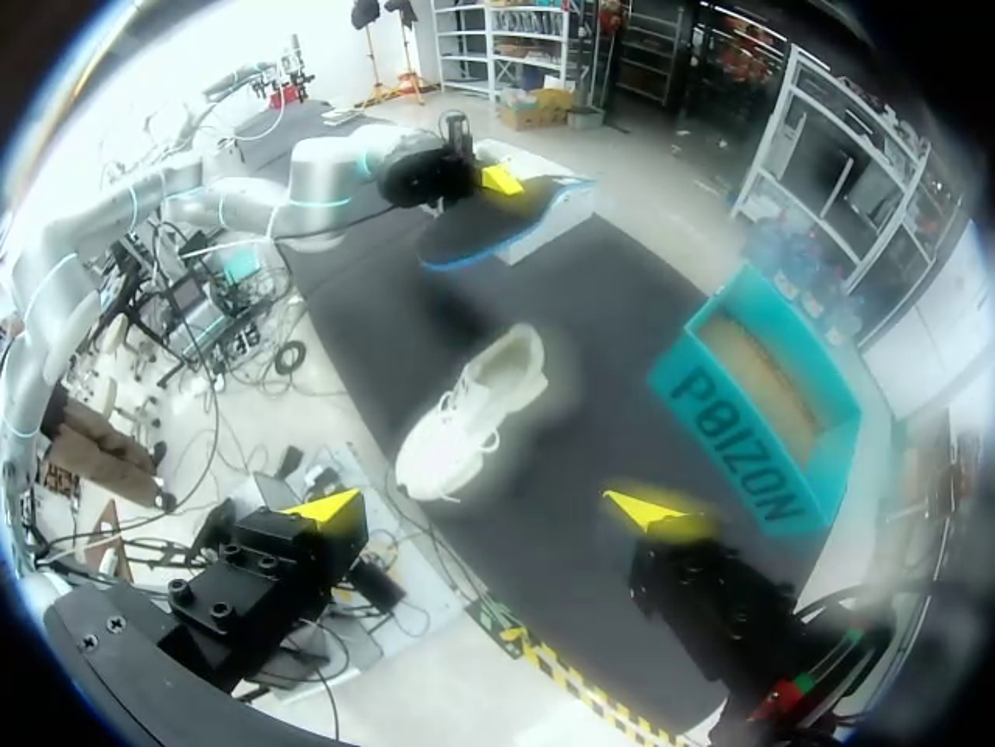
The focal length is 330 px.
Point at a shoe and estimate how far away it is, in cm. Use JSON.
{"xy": [443, 450], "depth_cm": 40.9}
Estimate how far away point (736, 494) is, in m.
0.42
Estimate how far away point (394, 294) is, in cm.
62.5
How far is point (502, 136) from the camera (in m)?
2.58
